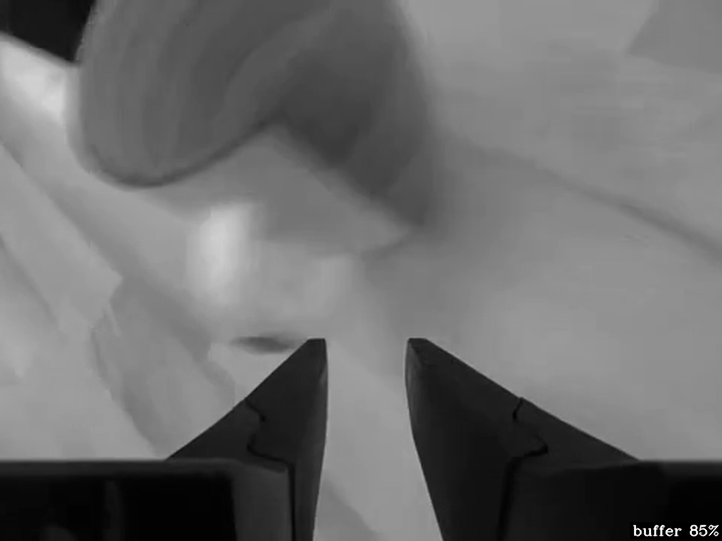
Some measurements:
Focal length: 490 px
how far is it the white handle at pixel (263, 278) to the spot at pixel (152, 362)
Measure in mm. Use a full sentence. Measured point to point, the white handle at pixel (263, 278) and the spot at pixel (152, 362) are 74 mm apart.
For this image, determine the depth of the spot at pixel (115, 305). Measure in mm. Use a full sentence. The camera sees the spot at pixel (115, 305) at a depth of 254 mm.
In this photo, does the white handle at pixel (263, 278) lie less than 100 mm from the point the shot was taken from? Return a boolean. false
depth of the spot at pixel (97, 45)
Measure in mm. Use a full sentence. Seen from the camera, the spot at pixel (97, 45) lies at a depth of 130 mm.
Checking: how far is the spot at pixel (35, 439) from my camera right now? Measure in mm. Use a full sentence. The camera is separated from the spot at pixel (35, 439) by 254 mm.
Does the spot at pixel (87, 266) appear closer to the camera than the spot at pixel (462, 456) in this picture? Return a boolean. false
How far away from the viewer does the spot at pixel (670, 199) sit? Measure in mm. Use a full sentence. Along the camera's viewing axis, the spot at pixel (670, 199) is 156 mm out.
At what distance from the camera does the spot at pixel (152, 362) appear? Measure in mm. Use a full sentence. The range from the camera to the spot at pixel (152, 362) is 231 mm.
